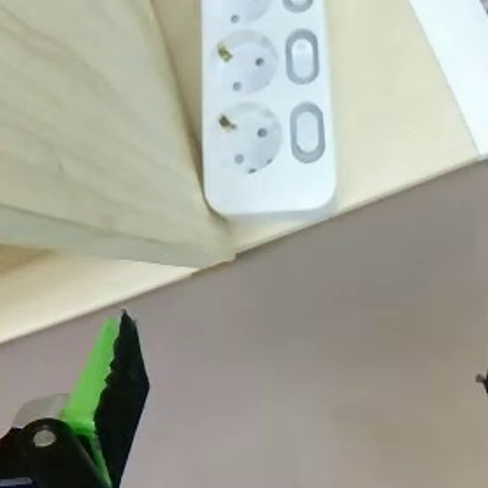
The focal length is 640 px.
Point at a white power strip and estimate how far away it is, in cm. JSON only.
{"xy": [269, 62], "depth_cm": 34.4}
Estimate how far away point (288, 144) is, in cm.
32.7
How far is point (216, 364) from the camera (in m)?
0.397
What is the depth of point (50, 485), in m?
0.077
